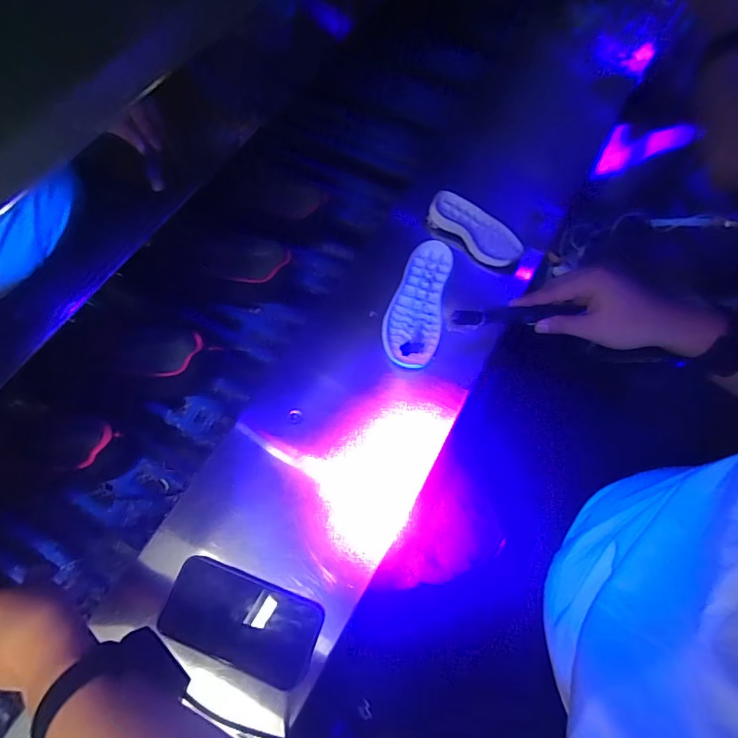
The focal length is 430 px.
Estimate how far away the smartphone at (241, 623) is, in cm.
44.7
